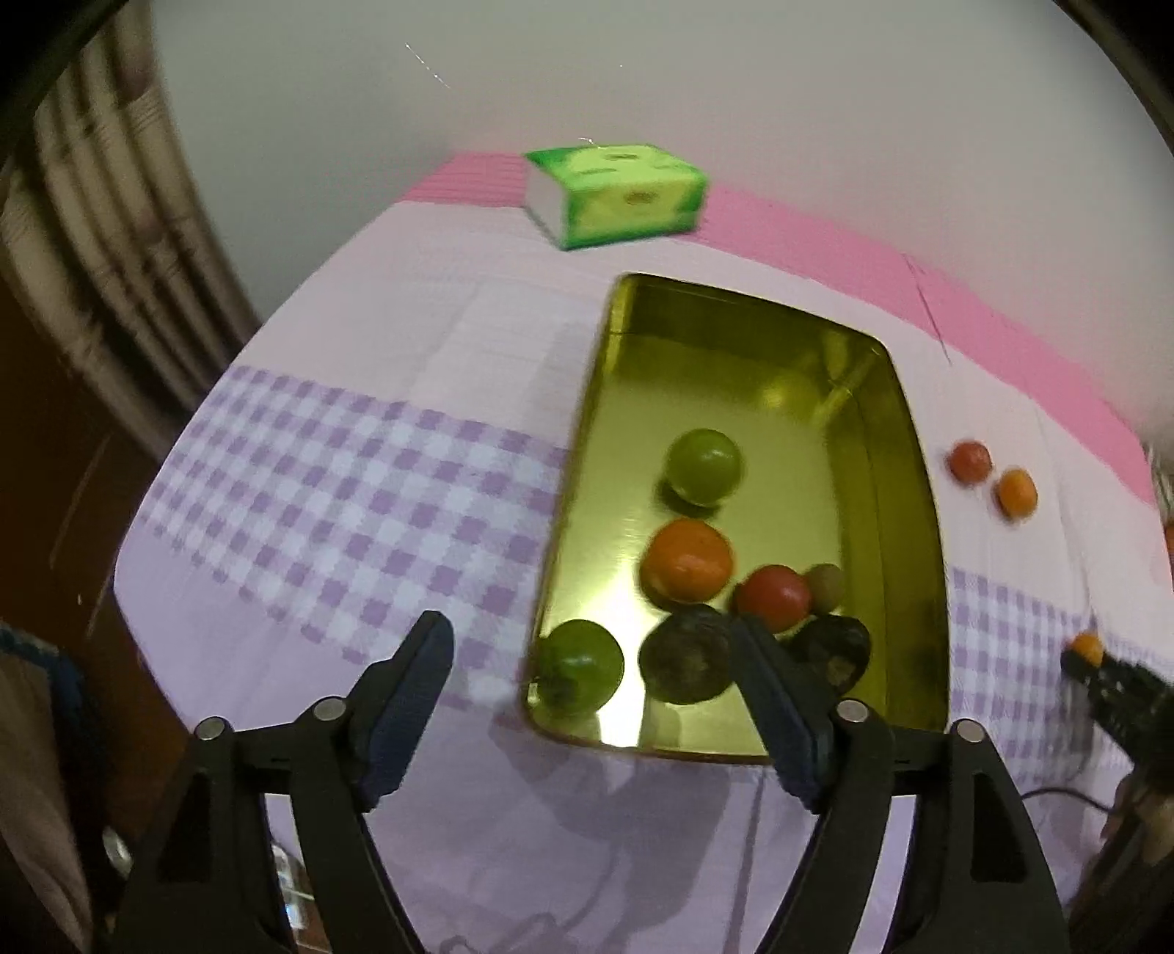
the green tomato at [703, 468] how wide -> 4cm
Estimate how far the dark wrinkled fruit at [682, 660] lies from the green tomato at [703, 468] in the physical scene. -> 8cm
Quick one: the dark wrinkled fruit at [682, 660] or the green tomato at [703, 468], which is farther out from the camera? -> the green tomato
